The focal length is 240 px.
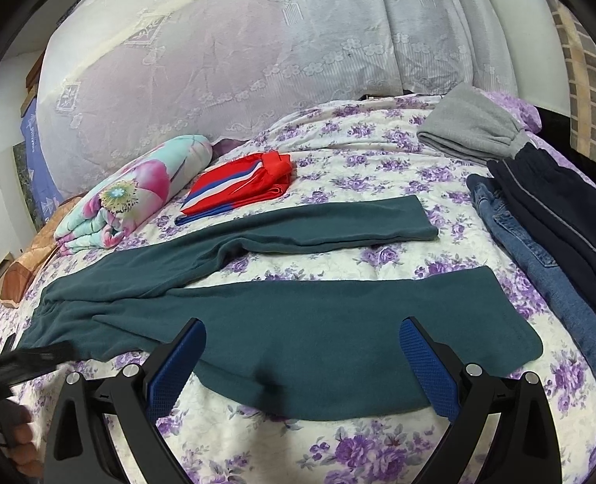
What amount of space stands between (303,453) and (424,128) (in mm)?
578

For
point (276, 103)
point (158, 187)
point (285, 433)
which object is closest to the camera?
point (285, 433)

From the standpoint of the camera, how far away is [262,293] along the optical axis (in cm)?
21.2

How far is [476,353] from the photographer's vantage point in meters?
0.117

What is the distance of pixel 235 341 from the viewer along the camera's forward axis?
167 millimetres

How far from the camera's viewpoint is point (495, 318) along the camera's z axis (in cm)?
13.1

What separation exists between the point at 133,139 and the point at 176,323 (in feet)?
2.683

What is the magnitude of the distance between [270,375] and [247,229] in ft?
0.702

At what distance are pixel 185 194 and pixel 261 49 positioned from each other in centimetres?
45.9

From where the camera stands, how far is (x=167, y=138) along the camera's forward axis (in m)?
0.678

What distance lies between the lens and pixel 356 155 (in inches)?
17.57

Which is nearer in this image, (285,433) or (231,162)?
(285,433)

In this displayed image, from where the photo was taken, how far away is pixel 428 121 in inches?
17.17

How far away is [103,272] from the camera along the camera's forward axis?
29.2 centimetres

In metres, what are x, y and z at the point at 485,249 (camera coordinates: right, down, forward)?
(0.198, 0.005, 0.197)

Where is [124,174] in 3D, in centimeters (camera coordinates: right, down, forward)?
(-42.0, -16.8, 45.4)

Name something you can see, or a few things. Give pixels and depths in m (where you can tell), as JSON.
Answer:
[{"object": "rolled floral blanket", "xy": [135, 189], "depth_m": 0.407}, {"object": "white lace cover", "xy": [244, 57]}, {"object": "purple-flowered bedspread", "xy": [341, 256], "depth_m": 0.239}]

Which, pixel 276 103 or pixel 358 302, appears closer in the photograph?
pixel 358 302
